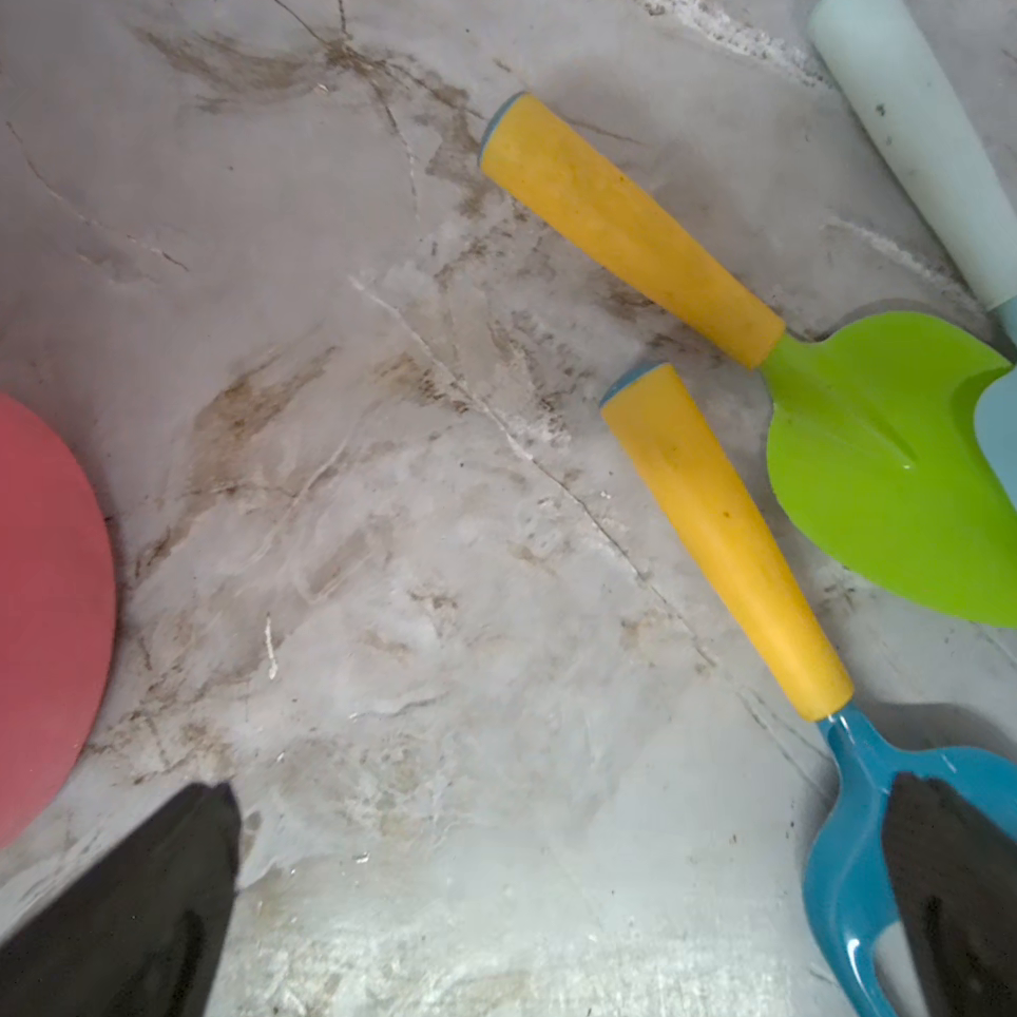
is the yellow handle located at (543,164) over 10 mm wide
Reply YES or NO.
YES

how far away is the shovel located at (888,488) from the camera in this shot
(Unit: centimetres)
20.4 cm

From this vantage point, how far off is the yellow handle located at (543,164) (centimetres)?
19.9 cm

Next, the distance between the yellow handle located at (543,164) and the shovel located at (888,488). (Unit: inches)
5.2 in

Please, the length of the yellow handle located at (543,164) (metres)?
0.100 m

